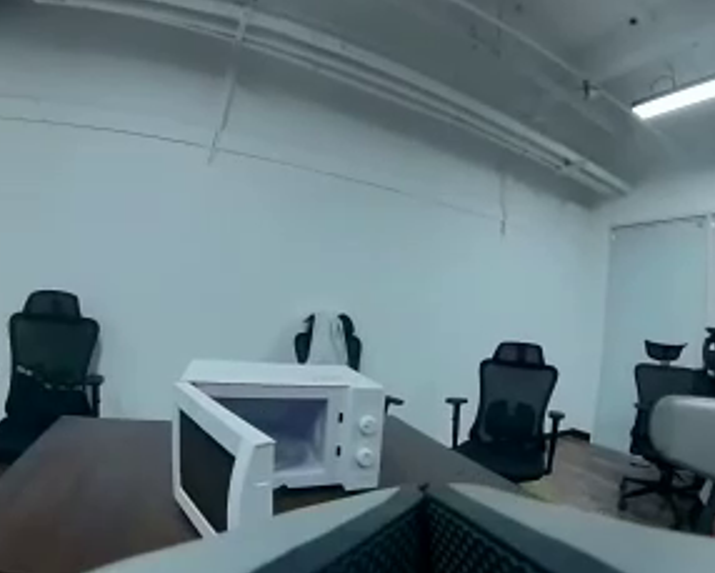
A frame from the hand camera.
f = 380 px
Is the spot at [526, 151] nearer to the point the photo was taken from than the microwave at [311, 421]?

No

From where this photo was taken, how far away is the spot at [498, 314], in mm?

3181 mm

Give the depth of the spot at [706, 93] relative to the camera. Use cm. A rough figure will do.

172 cm

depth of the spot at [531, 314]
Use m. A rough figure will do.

3.33 m

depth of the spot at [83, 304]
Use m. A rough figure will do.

2.06 m

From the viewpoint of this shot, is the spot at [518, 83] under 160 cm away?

No

